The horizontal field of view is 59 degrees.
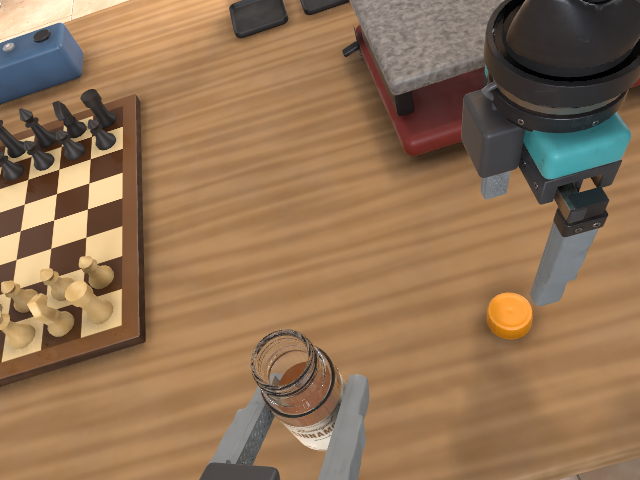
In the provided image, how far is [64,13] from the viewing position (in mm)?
2637

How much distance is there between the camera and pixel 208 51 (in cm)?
86.0

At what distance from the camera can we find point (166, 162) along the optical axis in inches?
29.07

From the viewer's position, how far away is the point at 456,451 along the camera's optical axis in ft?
1.508

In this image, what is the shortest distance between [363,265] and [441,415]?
170mm

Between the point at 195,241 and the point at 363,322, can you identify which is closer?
the point at 363,322

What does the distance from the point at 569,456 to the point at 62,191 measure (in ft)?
2.109

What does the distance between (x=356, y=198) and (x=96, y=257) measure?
0.306 meters

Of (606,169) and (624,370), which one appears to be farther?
(624,370)

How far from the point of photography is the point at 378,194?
62.8 centimetres

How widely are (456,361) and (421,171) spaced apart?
227mm

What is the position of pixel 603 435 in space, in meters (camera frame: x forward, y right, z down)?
(0.442, 0.222, 0.153)

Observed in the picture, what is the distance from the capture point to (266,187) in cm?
67.3

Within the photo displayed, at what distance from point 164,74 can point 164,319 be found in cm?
42.5

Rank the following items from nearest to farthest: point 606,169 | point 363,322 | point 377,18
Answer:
point 606,169, point 363,322, point 377,18

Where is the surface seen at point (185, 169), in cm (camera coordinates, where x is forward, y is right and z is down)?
(72.3, -17.2, -9.0)

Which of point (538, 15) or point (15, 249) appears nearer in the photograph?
point (538, 15)

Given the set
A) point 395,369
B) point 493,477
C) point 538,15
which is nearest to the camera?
point 538,15

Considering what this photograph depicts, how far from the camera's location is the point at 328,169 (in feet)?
2.187

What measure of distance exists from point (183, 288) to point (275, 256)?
0.350 ft

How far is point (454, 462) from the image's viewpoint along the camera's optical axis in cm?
45.5

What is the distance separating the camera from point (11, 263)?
2.213 feet

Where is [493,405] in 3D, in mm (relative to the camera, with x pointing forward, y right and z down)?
(473, 145, 139)
